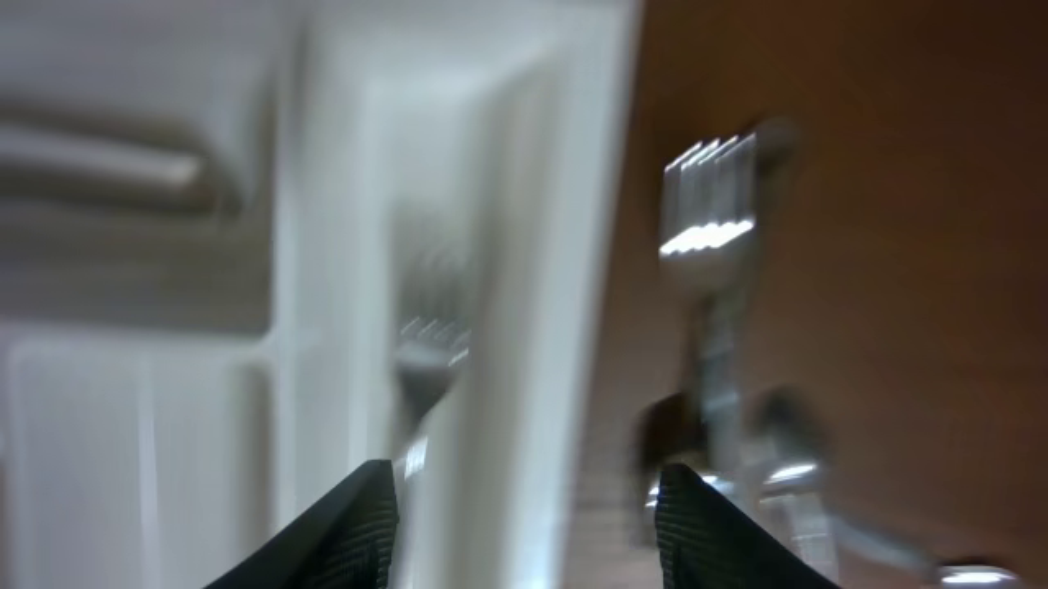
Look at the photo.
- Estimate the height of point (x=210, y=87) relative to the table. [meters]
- 0.00 metres
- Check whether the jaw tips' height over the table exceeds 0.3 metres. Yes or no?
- No
